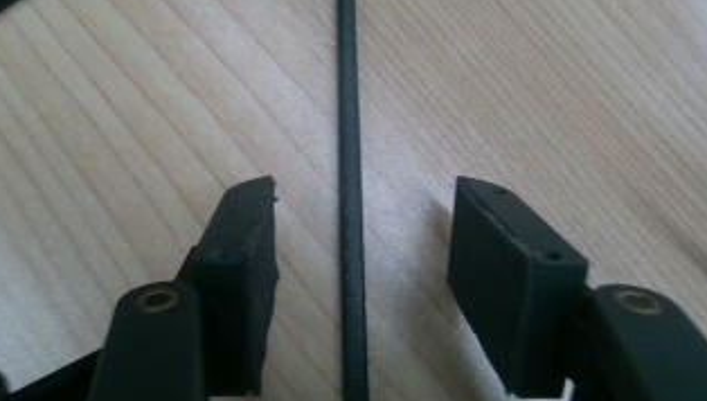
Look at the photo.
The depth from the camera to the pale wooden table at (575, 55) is 128 millimeters.
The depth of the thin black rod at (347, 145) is 117 millimeters.
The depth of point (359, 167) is 116 millimeters.
